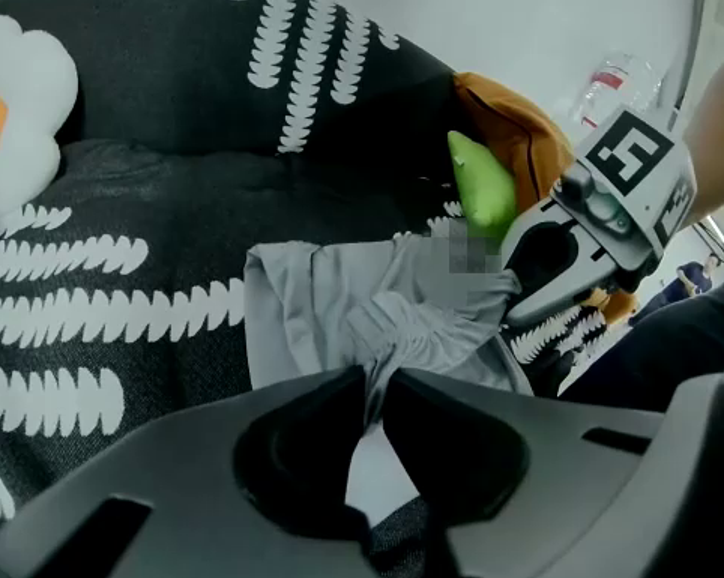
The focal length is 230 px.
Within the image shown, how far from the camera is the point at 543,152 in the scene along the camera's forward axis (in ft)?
0.768

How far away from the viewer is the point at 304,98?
27.8 cm

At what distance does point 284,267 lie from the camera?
0.188 metres

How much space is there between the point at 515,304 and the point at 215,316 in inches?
9.78

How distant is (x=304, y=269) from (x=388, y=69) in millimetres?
399

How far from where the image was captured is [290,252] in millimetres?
196

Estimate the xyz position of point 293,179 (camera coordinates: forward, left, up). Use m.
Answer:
(0.312, 0.106, 0.165)

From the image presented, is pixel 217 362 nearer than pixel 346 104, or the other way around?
pixel 217 362

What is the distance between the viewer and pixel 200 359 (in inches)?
6.04

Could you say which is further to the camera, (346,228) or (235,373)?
(346,228)

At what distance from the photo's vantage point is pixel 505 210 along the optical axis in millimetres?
345

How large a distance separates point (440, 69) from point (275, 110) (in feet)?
1.203

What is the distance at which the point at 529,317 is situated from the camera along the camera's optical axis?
0.518 ft

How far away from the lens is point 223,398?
0.472 ft

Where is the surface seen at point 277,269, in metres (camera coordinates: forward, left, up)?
(0.185, 0.072, 0.015)

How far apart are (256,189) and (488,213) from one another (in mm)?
372

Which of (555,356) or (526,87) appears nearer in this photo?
(555,356)
